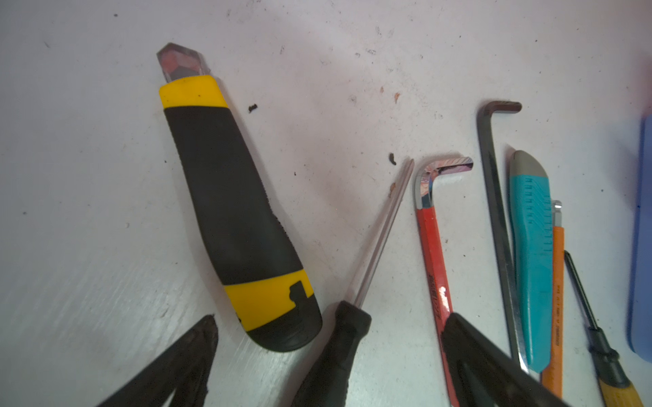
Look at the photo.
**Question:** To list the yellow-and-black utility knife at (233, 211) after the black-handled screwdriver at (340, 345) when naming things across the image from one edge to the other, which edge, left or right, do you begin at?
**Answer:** right

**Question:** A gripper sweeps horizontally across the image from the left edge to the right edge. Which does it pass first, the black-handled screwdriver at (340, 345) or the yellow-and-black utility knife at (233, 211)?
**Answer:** the yellow-and-black utility knife

